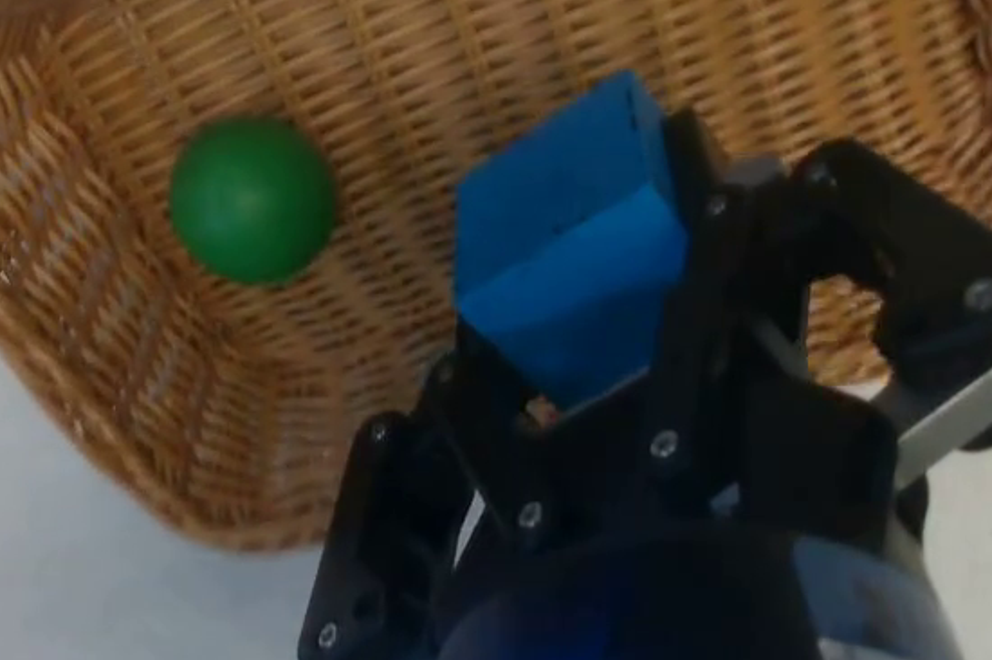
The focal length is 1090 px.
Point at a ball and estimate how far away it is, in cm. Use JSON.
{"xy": [255, 197], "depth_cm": 27.7}
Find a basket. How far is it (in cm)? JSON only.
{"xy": [82, 374], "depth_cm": 30.4}
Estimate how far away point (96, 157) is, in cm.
31.3
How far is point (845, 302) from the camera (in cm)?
30.9
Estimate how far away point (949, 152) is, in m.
0.315
